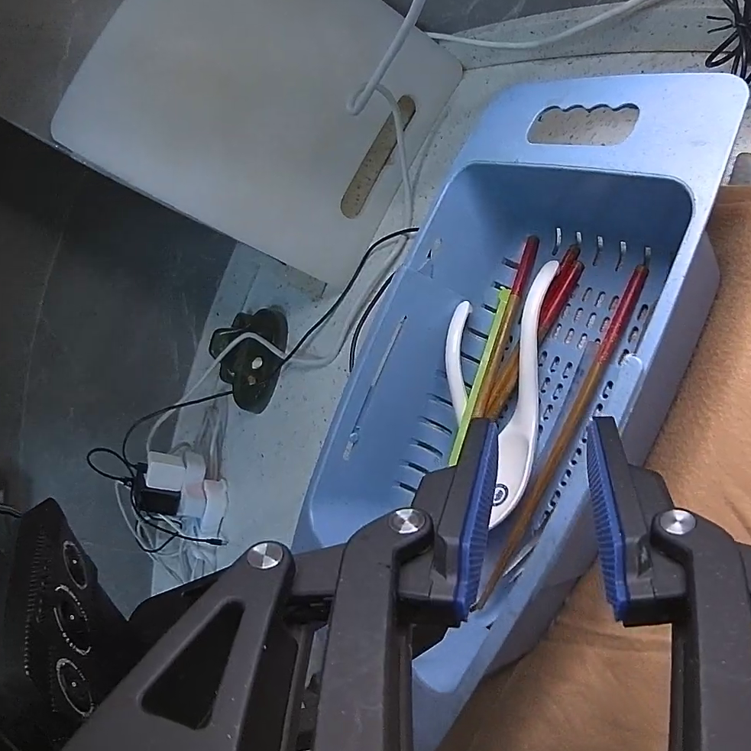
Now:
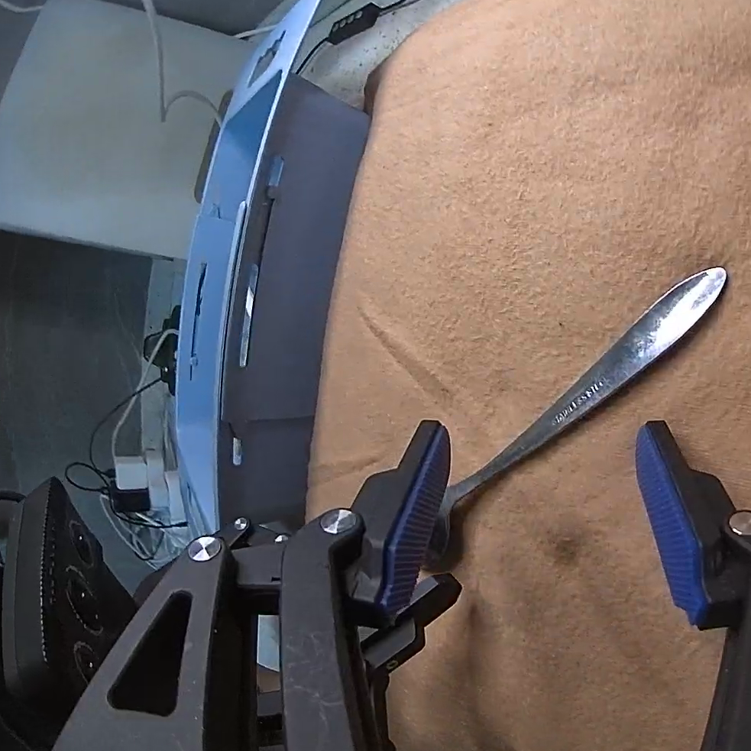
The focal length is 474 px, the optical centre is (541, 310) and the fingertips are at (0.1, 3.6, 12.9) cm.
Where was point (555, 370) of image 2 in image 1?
out of view
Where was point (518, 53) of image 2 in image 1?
out of view
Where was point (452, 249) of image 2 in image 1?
out of view
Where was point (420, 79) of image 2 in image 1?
out of view
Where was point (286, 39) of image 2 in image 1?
[639, 121]
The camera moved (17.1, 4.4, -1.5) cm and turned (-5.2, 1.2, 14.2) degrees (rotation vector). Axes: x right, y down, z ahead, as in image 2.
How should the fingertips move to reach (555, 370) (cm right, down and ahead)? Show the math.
Match in image 1: out of view, so can't triangulate
Depth by eye ~ 14.2 cm
Right of the camera = (x - centre x) * depth / focal length = (555 - 541) * 14.2 / 474 = 0.4 cm
Down from the camera = (y - centre y) * depth / focal length = (370 - 310) * 14.2 / 474 = 1.8 cm
Offset = (right, down, depth) - fingertips = (0.4, 1.8, 14.2) - (0.1, 3.6, 12.9) = (0.3, -1.8, 1.3) cm
If I closed now, would that point be between the fingertips? no
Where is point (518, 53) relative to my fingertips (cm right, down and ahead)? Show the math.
Match in image 1: out of view, so can't triangulate
Depth by eye ~ 16.1 cm
Right of the camera ~ -0.9 cm
Down from the camera ~ -9.8 cm
Offset = (right, down, depth) - fingertips = (-0.9, -9.8, 16.1) - (0.1, 3.6, 12.9) = (-1.0, -13.4, 3.2) cm
If I closed now, would that point be between the fingertips? no
